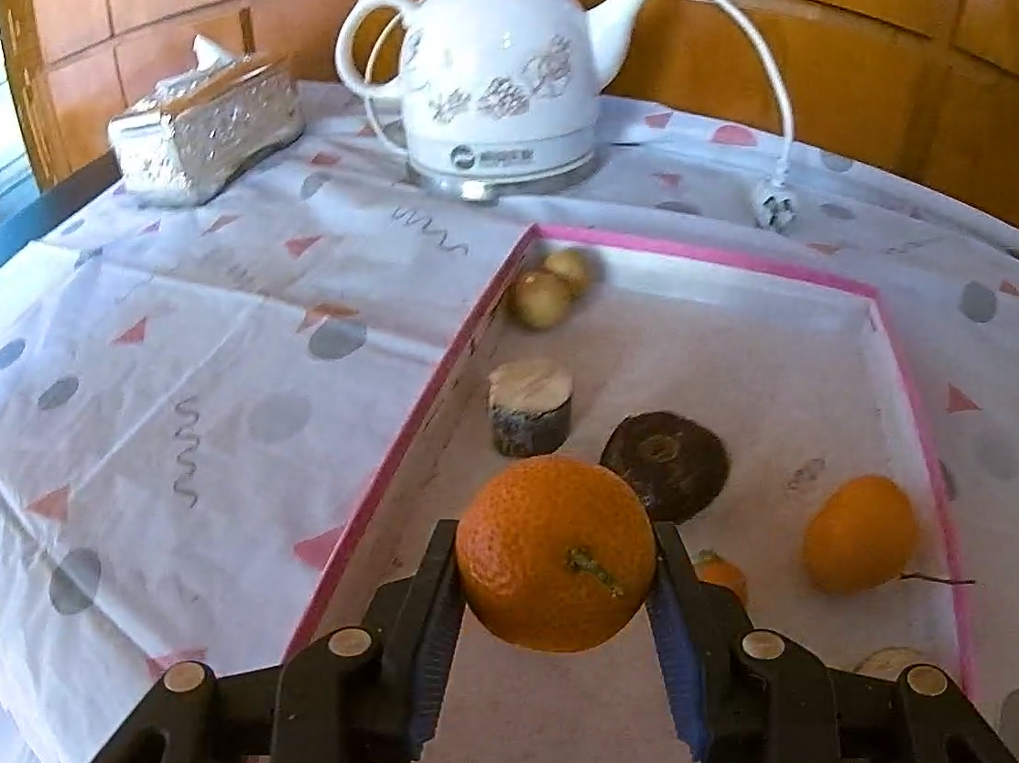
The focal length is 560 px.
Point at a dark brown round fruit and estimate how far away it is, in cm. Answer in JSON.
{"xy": [666, 464], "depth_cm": 17.8}
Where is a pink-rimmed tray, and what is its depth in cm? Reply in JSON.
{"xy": [649, 337], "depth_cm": 26.1}
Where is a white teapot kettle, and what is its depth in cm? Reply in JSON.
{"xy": [504, 80], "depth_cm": 32.0}
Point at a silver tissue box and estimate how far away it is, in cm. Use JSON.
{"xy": [206, 134], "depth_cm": 37.8}
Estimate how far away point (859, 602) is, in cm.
16.2
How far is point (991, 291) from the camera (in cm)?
29.5
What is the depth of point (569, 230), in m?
0.28
